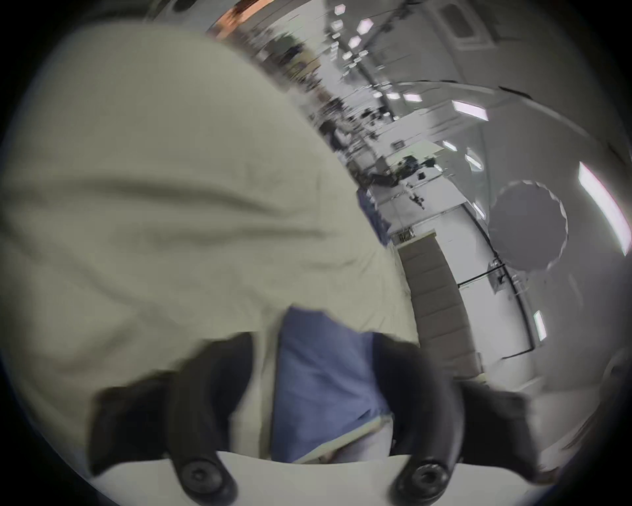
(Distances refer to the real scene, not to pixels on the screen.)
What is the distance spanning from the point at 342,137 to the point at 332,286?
4138 mm

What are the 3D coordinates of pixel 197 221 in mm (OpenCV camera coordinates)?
(-99, -27, 135)

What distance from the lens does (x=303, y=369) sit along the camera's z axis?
0.149m

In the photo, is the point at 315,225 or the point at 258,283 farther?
the point at 315,225

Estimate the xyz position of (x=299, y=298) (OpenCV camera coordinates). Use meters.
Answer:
(-0.019, 0.051, 0.213)

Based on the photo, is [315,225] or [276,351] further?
[315,225]

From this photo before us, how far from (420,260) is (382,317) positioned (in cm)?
103.8

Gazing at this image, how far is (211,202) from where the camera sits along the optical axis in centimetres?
15.2

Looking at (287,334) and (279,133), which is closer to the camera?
(287,334)

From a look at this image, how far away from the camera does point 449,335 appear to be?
2.894 feet

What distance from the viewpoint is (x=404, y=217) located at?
3.086 metres

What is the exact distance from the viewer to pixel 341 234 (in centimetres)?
42.7

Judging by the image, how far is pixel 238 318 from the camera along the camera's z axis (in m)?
0.137

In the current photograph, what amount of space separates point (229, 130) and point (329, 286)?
0.925ft

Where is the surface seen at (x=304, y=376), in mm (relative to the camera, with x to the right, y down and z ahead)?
(-10, 109, 145)

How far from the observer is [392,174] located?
2575mm

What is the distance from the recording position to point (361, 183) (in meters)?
2.556

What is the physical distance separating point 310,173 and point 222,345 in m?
0.414

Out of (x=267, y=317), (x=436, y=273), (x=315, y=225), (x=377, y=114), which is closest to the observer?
(x=267, y=317)

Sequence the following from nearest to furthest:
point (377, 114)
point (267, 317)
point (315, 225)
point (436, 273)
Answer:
point (267, 317)
point (315, 225)
point (436, 273)
point (377, 114)

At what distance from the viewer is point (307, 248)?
269 millimetres

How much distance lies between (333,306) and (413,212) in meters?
3.326
